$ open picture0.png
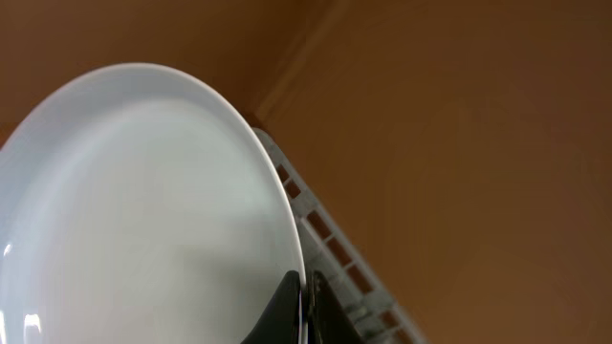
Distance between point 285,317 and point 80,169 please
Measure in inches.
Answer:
Approx. 4.6 inches
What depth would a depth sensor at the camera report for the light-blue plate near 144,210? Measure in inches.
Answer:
Approx. 5.0 inches
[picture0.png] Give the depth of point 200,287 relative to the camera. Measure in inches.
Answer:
Approx. 5.0 inches
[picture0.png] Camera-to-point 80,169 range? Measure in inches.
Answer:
Approx. 5.2 inches
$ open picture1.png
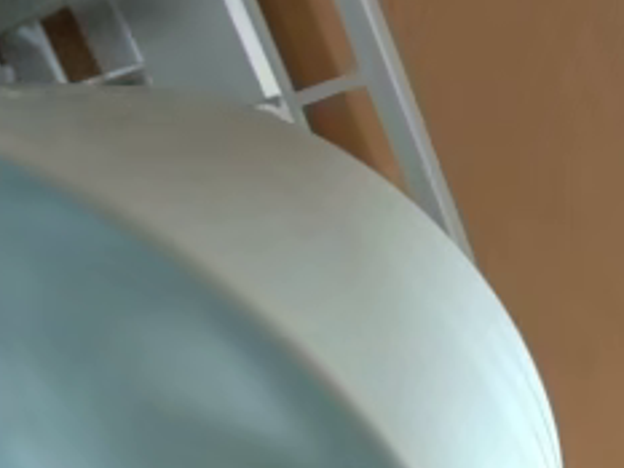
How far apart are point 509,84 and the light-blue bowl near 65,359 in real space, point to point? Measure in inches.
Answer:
Approx. 11.2 inches
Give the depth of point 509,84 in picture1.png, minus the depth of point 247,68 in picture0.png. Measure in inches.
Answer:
-6.6 inches
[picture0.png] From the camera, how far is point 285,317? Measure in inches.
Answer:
Approx. 2.5 inches
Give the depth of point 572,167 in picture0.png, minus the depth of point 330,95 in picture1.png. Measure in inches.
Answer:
4.1 inches
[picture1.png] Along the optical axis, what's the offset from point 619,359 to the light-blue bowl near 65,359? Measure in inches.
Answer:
Approx. -10.2 inches
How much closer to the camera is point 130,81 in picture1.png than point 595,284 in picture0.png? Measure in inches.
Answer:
4.2 inches
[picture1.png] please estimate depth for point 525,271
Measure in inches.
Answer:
Approx. 16.3 inches
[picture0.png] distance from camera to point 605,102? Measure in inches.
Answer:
Approx. 14.6 inches
